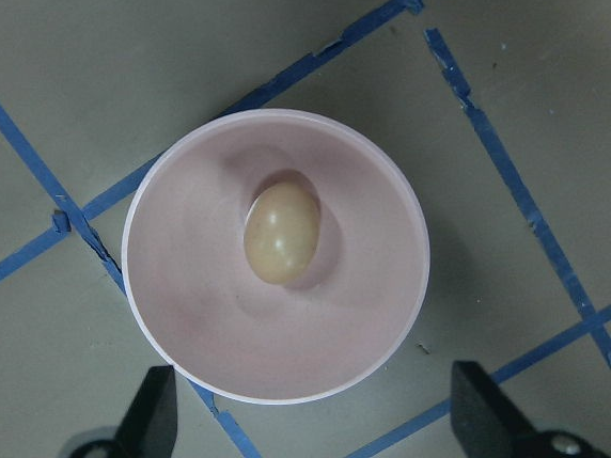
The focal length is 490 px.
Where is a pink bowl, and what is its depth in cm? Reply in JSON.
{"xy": [255, 341], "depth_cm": 28.4}
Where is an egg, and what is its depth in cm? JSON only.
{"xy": [282, 222], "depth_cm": 26.5}
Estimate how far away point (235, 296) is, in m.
0.299
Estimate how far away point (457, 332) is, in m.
0.318
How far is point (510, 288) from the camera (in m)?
0.312
